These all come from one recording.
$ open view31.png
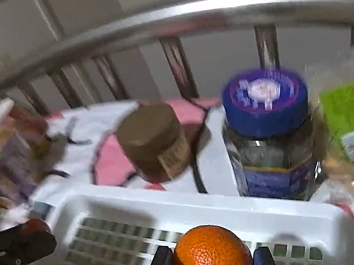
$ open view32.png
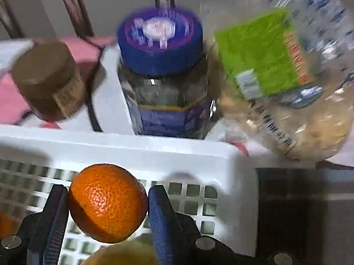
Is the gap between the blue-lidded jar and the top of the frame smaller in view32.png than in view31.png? Yes.
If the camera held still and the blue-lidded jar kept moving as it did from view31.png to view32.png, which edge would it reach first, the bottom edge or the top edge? The top edge.
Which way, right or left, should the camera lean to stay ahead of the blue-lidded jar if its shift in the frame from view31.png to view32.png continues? Left.
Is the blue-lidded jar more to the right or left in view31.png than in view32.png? Right.
